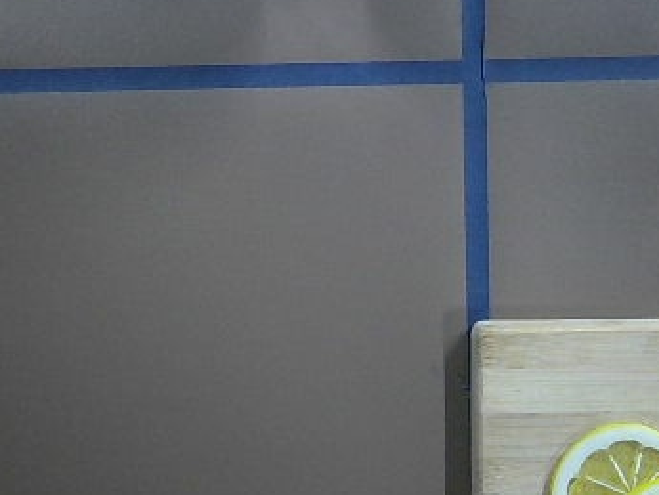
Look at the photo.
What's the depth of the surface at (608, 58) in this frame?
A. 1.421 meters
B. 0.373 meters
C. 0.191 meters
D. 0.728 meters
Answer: B.
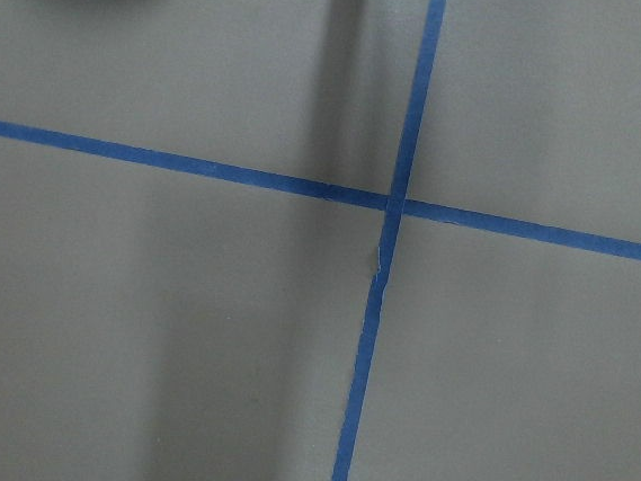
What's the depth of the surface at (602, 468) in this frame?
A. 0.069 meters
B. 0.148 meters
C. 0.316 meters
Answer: C.
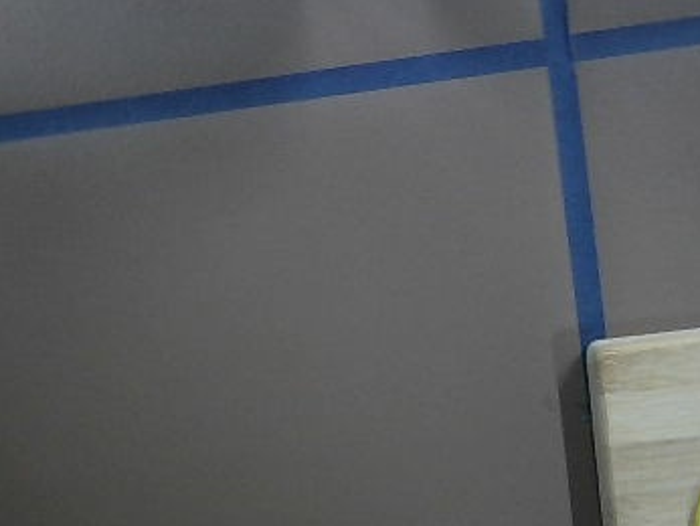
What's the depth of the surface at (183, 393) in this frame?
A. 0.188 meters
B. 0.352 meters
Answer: B.
